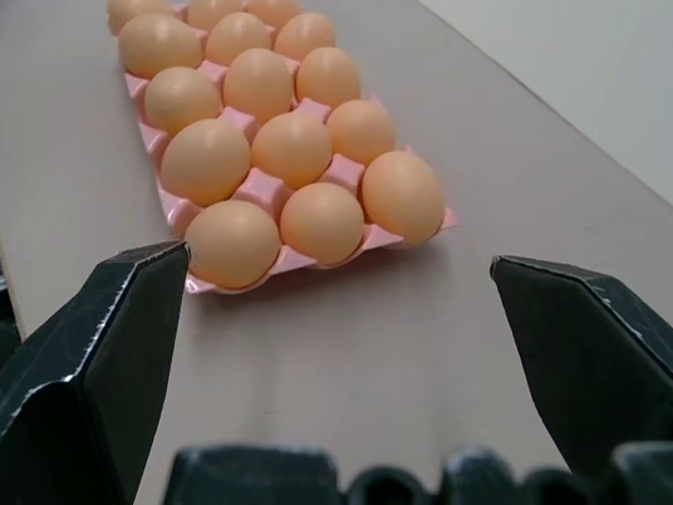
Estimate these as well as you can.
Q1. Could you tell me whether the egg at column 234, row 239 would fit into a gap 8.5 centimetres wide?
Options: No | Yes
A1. Yes

